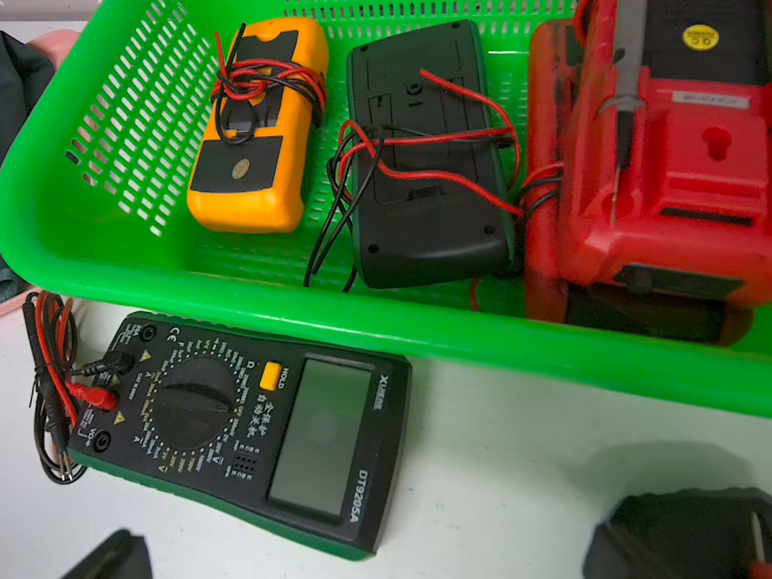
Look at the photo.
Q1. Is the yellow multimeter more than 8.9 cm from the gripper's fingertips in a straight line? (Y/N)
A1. Y.

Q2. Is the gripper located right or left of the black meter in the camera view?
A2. right

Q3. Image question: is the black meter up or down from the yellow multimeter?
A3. down

